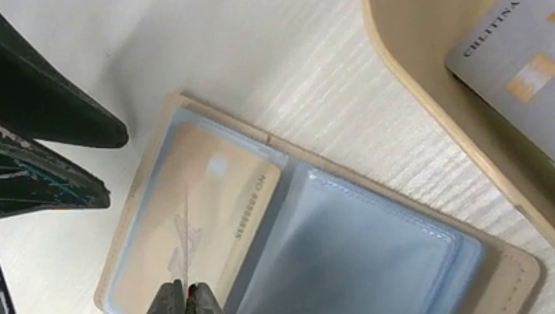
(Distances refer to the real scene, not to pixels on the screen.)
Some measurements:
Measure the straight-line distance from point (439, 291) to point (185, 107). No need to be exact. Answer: Looks like 5 inches.
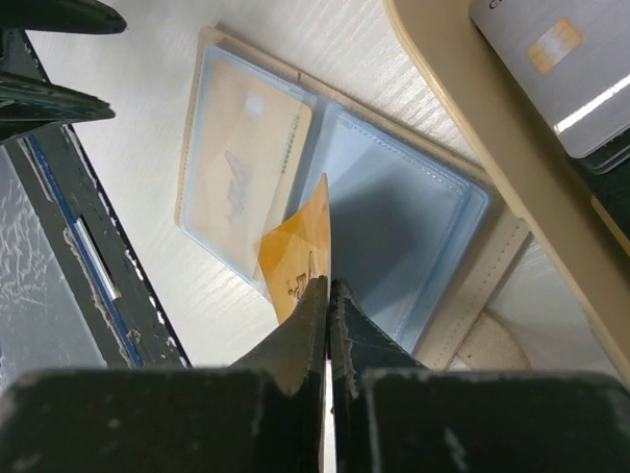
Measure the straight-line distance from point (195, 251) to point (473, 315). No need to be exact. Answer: Looks like 6 inches.
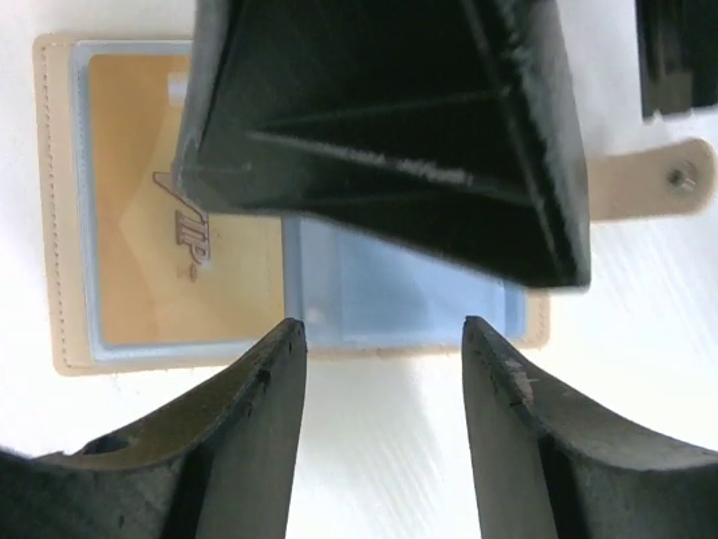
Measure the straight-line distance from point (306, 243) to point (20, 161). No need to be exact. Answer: Looks like 4 inches.
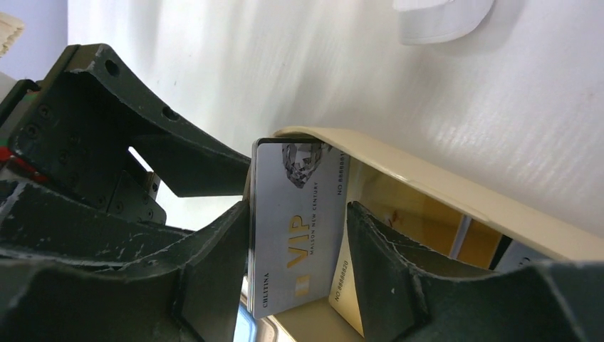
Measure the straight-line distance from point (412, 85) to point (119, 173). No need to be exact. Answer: Looks like 6 inches.
